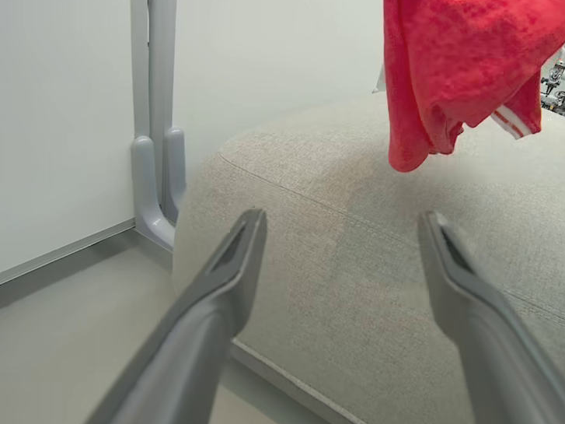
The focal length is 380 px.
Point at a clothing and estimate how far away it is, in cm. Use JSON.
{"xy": [479, 8], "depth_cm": 22.6}
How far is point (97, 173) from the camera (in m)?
0.59
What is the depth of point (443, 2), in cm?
22.9
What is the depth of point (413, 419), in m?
0.37
